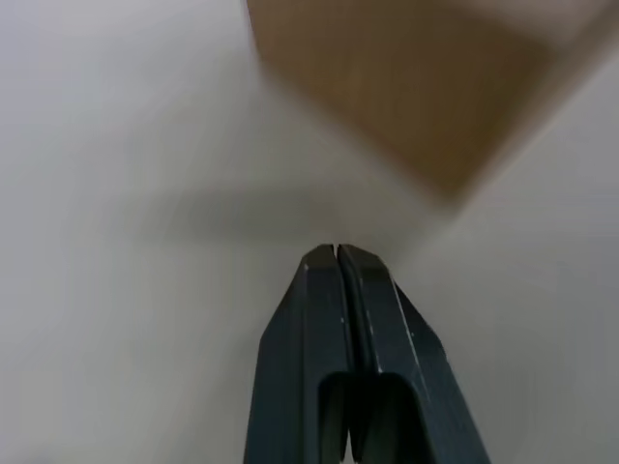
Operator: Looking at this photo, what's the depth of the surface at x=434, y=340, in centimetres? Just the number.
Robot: 6.3
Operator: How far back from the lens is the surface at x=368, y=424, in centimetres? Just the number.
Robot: 6.3
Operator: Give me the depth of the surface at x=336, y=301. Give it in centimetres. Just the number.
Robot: 6.8
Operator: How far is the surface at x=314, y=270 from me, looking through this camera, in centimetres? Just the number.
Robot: 7.5
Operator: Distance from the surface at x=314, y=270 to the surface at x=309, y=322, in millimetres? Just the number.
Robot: 14
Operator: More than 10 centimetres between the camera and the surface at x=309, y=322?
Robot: nope
